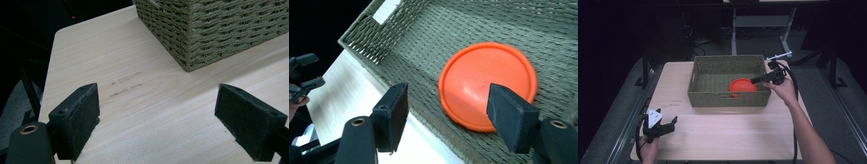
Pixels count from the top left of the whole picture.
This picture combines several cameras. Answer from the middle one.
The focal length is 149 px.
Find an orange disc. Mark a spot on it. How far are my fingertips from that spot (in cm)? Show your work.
Where the fingertips would meet: pixel (445, 90), depth ≈ 11.2 cm
Orange disc: pixel (480, 78), depth ≈ 24.7 cm
Ahead = object depth - fingertip depth = 24.7 - 11.2 = 13.5 cm
Right of the fingertips ≈ 6.9 cm
Down from the fingertips ≈ -1.3 cm
Distance = √(ahead² + right² + down²) = √(13.5² + 6.9² + (-1.3)²) = 15.2 cm
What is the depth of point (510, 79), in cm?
22.5
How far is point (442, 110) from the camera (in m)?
0.271
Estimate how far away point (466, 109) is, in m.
0.237
